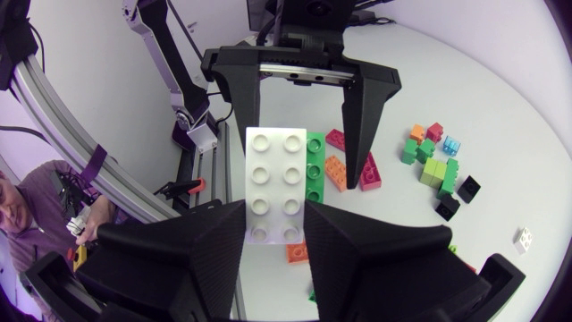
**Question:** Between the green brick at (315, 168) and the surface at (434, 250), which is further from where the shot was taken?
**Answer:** The green brick at (315, 168).

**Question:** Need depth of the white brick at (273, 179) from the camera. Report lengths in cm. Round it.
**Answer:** 11 centimeters.

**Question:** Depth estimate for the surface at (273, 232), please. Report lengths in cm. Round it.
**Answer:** 10 centimeters.

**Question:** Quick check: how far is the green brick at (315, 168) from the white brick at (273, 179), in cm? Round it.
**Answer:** 3 centimeters.

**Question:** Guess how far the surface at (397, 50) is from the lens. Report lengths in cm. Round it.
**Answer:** 56 centimeters.

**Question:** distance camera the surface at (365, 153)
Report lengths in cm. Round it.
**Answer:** 13 centimeters.

